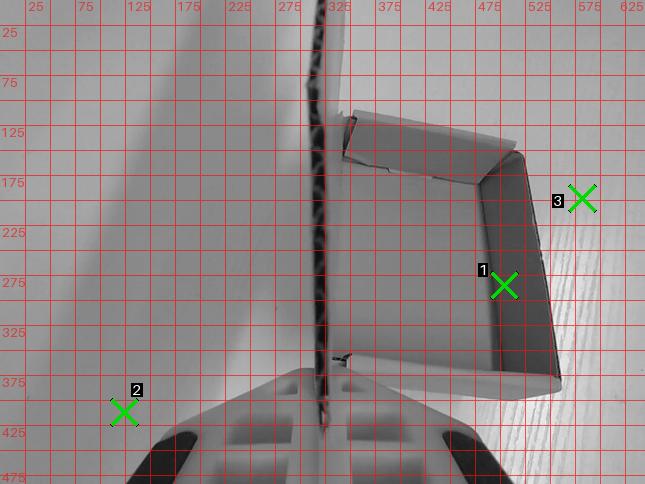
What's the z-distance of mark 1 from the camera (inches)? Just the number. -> 9.1
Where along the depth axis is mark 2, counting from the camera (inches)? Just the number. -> 10.1
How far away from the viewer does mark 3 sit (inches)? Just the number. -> 10.9
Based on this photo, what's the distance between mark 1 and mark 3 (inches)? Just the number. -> 4.2
